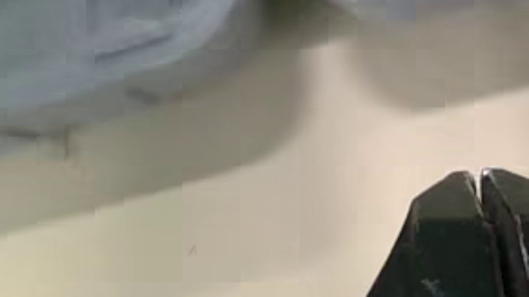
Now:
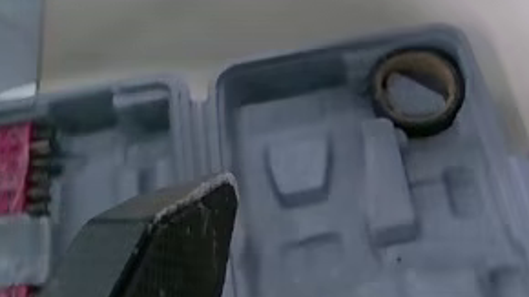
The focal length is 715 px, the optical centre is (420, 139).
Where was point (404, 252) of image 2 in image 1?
out of view
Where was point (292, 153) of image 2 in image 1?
out of view
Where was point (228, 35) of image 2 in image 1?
out of view
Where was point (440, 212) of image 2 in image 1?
out of view
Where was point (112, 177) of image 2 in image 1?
out of view
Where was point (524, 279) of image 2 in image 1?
out of view
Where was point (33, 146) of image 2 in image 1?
out of view
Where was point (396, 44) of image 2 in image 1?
out of view
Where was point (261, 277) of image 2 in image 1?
out of view
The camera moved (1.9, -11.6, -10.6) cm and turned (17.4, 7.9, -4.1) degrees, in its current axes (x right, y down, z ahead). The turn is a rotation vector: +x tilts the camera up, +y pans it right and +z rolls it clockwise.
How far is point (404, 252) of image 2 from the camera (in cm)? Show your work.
In image 1: out of view, so can't triangulate
Depth by eye ~ 28.6 cm
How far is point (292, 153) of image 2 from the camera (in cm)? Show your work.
In image 1: out of view, so can't triangulate
Depth by eye ~ 31.2 cm
